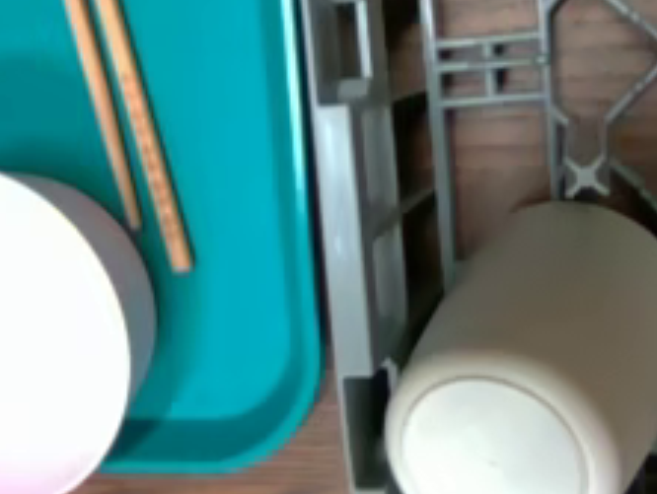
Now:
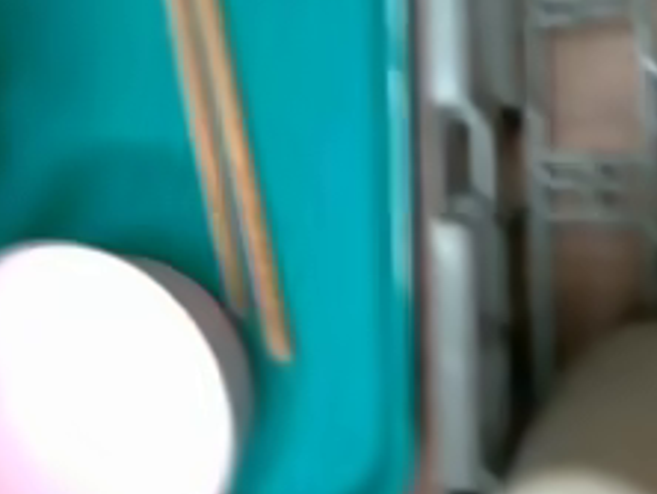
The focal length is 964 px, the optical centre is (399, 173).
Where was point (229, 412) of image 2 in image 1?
[129, 330]
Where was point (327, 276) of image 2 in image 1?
[223, 181]
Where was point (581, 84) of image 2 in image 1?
out of view
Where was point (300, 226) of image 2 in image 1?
[191, 131]
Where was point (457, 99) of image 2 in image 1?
out of view
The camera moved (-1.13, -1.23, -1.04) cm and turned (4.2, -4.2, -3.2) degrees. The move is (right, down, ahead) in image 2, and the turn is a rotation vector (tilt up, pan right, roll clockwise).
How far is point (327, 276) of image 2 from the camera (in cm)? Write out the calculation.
Same point in image 1: (223, 181)
Lens distortion: small
Without the rotation = (223, 181) rotated by (-4.2, 4.2, 3.2) degrees = (293, 244)
Shift in x = 293 - 327 = -34 px
Pixels from centre = 293 - 399 = -106 px
Depth = (focal length × move right - pixels from centre × move ahead) / shift = (964 × (-1.13) - (-106) × (-1.04)) / (-34) = (-1089.32 - 110.24) / (-34) = -1199.56 / (-34) = 35.3 cm
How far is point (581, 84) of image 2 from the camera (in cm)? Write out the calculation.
Same point in image 1: out of view, so can't triangulate
Estimated depth ≈ 31.9 cm
